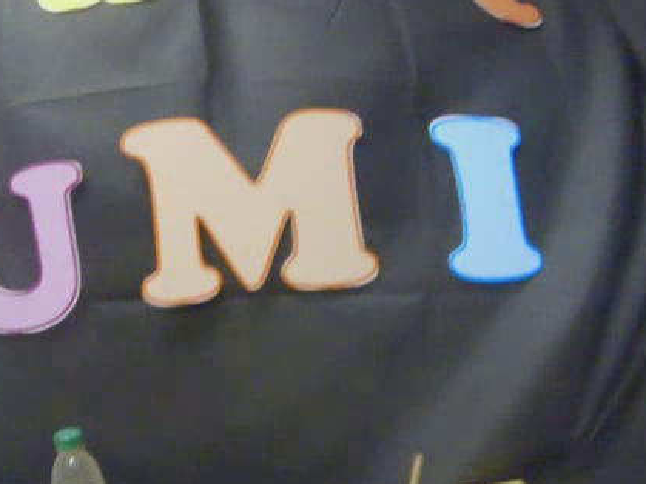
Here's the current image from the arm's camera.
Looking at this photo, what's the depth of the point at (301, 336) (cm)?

about 72.5 cm

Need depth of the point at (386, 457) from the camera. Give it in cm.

about 73.5 cm

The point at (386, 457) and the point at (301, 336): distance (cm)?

about 26.4 cm

